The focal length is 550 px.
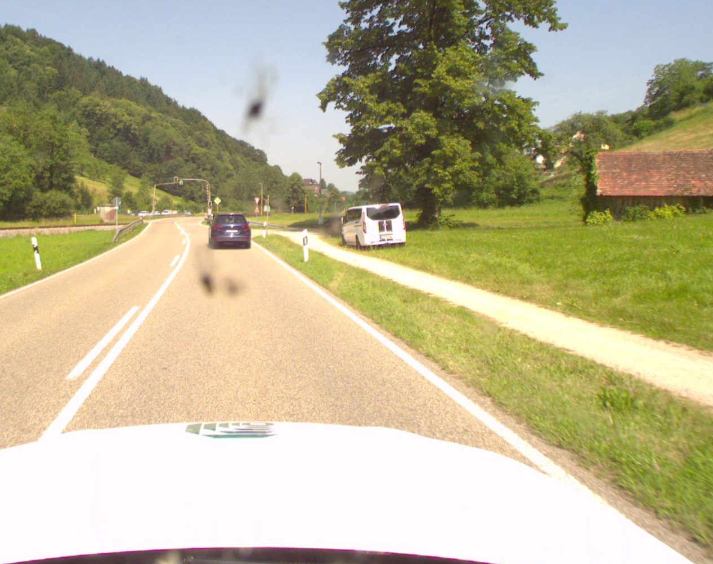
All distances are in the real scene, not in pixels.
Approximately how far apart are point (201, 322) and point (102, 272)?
27.7ft

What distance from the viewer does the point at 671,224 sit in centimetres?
2463

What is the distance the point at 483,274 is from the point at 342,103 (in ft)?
93.3

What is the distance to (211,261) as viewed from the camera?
18.1 meters

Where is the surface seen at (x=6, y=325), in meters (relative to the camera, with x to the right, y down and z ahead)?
(-5.14, 0.69, 7.23)

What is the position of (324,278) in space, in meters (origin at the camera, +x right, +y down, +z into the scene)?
(-0.83, -0.08, 12.95)

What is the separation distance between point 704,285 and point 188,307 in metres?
8.31

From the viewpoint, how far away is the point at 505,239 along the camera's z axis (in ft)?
77.1

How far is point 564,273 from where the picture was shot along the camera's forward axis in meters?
12.6

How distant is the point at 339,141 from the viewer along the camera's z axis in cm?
3683

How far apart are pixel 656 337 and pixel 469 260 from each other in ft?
29.5

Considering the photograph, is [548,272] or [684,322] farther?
[548,272]

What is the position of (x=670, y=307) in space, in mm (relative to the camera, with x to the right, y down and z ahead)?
(4021, 266, 8680)

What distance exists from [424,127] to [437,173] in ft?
9.13

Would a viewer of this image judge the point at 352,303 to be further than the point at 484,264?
No

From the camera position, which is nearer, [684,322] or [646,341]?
[646,341]

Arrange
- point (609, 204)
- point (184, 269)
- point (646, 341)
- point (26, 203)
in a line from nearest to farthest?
1. point (646, 341)
2. point (184, 269)
3. point (609, 204)
4. point (26, 203)

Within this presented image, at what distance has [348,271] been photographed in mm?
14526

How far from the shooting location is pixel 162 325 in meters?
7.40

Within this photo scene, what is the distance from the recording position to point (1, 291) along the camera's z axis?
418 inches

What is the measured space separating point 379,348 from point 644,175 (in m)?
29.6

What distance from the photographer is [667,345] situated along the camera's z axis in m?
7.71

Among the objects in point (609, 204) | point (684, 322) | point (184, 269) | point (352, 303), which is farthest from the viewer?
point (609, 204)
